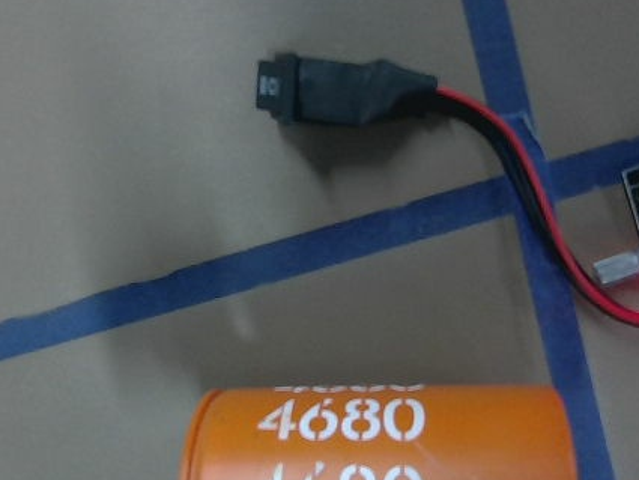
How far into the scene is the point at (x=48, y=309), counting from the camera?
A) 3.5 inches
B) 7.2 inches
Answer:
B) 7.2 inches
Find the distance between the point at (x=537, y=345) and the point at (x=630, y=419).
A) 1.3 inches
B) 0.7 inches
C) 2.3 inches
Answer:
A) 1.3 inches
Say how much deeper the point at (x=382, y=334) sits than the point at (x=348, y=452).
A) 3.9 inches
B) 2.3 inches
C) 1.4 inches
D) 0.9 inches
Answer:
C) 1.4 inches
Judging from the image, how far is the point at (x=348, y=452) from the point at (x=382, y=334)?
A) 5.3 inches
B) 1.7 inches
C) 0.9 inches
D) 3.0 inches
Answer:
B) 1.7 inches
Distance of the point at (x=41, y=181) from the lens?
A) 3.9 inches
B) 23.2 inches
C) 7.1 inches
D) 12.8 inches
Answer:
C) 7.1 inches
How far from the point at (x=48, y=309) is the point at (x=41, y=181)?
A) 0.8 inches
B) 1.3 inches
Answer:
B) 1.3 inches
Quick one: depth of the point at (x=630, y=419)?
A) 7.1 inches
B) 4.1 inches
Answer:
A) 7.1 inches
Looking at this photo, what's the depth of the point at (x=537, y=345)?
A) 4.6 inches
B) 2.9 inches
C) 7.1 inches
Answer:
C) 7.1 inches
